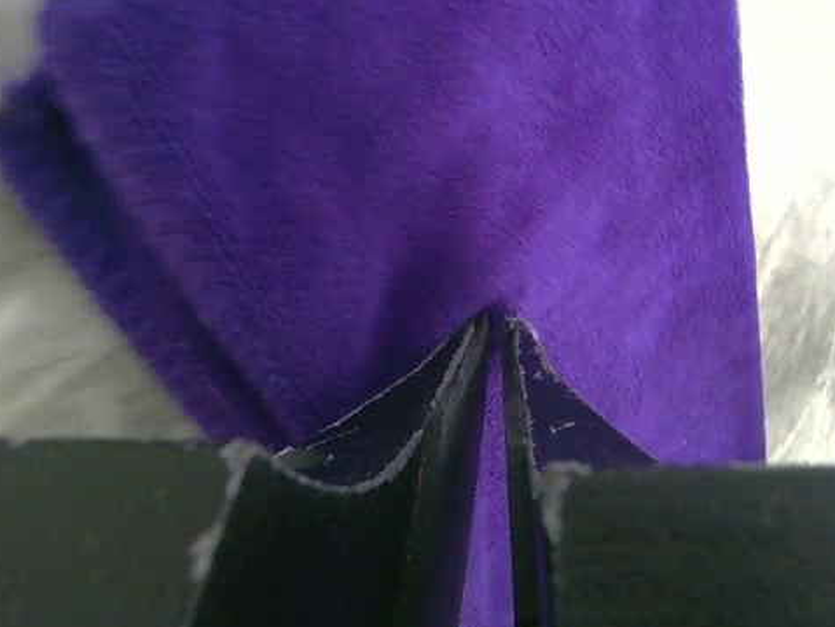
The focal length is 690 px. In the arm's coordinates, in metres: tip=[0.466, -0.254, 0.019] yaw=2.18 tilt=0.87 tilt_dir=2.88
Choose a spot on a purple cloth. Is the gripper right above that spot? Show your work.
Purple cloth: at (407, 82)
Where the gripper would land: (481, 329)
Gap right in the picture ≈ -0.018 m
Gap up in the picture ≈ 0.055 m
Picture right, in the arm's axes = (cos(yaw), sin(yaw)) = (cos(2.18), sin(2.18)) = (-0.572, 0.820)
Picture up, in the arm's axes = (-sin(yaw), cos(yaw)) = (-0.820, -0.572)
Move = gap right × picture right + gap up × picture up = -0.018 × (-0.572, 0.820) + 0.055 × (-0.820, -0.572) = (-0.035, -0.046) m
Target = tip + move = (0.466, -0.254) + (-0.035, -0.046) = (0.431, -0.300) m
Length of the move = √((-0.035)² + (-0.046)²) = 0.058 m
Lined up (within 0.02 m)? 0.058 ≥ 0.02, so no
